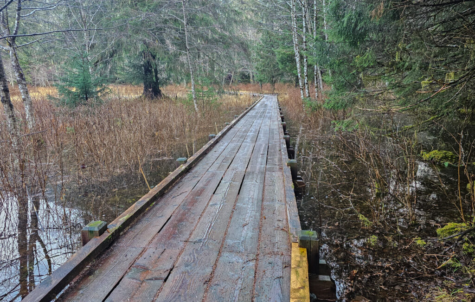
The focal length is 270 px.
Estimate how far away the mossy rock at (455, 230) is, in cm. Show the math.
Edge pixels: (437, 235), (469, 226)
Actual size ≈ 37.6 cm
Size in pixels = √((469 − 437)² + (235 − 226)²) = 33 px
Depth = focal length × actual size / size in pixels = 270 × 37.6 / 33 = 307.6 cm
